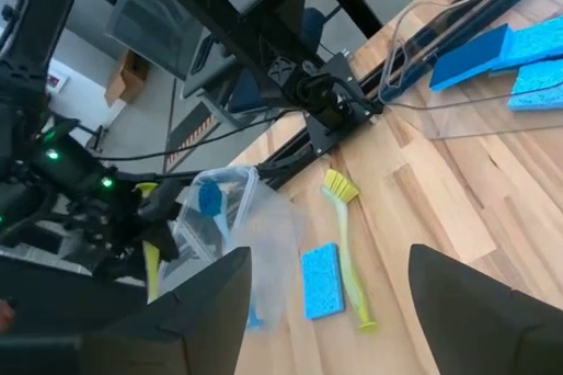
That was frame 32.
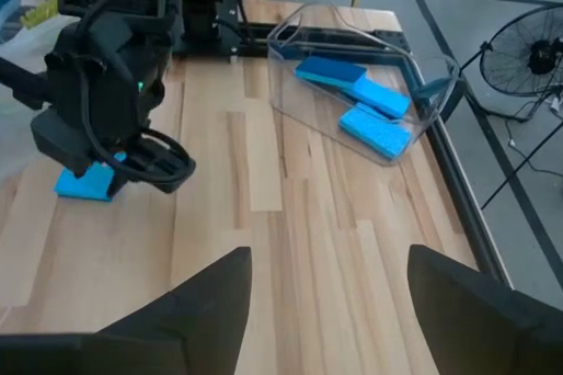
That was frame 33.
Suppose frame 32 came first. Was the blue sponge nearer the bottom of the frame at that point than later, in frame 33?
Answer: yes
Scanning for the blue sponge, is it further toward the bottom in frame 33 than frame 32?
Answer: no
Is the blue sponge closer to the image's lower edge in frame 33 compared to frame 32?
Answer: no
